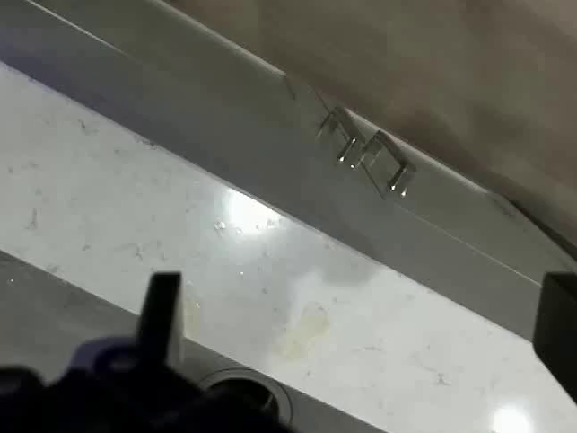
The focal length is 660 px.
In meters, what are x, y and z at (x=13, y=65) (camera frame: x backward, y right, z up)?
(-0.315, -0.135, 0.074)

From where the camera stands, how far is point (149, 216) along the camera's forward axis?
349mm

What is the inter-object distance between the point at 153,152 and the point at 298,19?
1.602 feet

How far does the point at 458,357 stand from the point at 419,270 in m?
0.06

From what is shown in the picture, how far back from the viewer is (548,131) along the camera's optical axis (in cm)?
86.1

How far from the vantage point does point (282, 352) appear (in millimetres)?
389

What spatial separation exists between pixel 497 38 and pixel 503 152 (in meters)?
0.14

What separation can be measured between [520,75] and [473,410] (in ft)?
1.74

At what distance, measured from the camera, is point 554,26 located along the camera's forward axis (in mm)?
806

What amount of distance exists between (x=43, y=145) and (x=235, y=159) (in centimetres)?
10.2

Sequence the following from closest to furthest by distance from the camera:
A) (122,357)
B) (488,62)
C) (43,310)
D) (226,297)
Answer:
(122,357) → (226,297) → (43,310) → (488,62)

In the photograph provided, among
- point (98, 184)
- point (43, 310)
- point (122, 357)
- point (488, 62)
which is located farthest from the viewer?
point (488, 62)

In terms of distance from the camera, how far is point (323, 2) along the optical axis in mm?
770

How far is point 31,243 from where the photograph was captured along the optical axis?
1.145ft

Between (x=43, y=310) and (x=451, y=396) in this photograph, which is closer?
(x=451, y=396)

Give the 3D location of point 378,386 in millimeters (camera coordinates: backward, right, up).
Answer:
(-405, 54, -103)

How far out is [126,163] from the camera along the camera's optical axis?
337 millimetres

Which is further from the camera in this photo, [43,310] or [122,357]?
[43,310]

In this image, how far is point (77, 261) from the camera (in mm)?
356

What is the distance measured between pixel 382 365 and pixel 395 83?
0.49 meters

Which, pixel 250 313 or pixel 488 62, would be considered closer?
pixel 250 313

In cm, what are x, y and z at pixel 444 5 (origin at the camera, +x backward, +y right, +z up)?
(-78.5, 17.9, 24.4)

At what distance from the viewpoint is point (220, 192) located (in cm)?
34.7
